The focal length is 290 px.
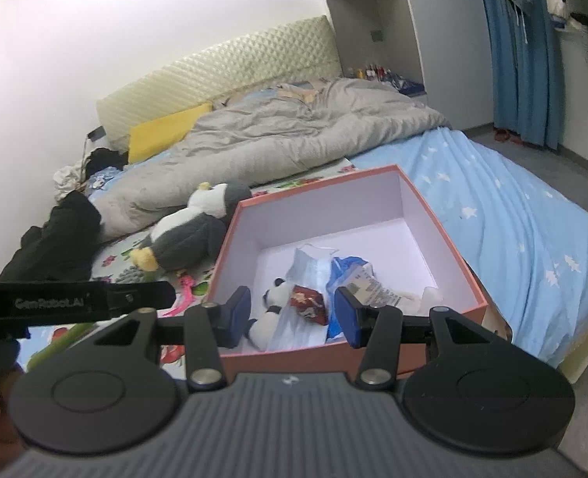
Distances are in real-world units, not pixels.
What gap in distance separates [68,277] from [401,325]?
88.2 centimetres

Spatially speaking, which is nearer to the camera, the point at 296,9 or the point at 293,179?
the point at 293,179

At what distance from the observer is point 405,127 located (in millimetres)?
832

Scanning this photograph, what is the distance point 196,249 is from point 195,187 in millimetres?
303

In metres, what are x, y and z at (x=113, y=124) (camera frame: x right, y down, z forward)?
(-1.394, -0.865, 1.789)

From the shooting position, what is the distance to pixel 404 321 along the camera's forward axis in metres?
0.096

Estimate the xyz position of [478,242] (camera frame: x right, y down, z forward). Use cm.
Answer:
(31.9, 1.0, 42.8)

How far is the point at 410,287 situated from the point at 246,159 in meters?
0.586

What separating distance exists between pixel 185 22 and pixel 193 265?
1941 mm

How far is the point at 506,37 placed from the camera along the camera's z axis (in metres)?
1.283

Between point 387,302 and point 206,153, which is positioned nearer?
point 387,302

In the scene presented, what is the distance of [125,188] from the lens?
3.175ft

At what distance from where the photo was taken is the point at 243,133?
3.410 feet

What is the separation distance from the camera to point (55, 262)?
0.637m

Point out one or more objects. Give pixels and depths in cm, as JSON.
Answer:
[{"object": "grey duvet", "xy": [287, 139], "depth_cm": 84.7}, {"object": "blue plastic bag", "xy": [346, 267], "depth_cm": 39.6}, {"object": "labelled pouch", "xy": [373, 287], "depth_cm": 37.1}]

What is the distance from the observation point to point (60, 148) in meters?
1.701

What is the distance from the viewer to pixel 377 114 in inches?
35.74
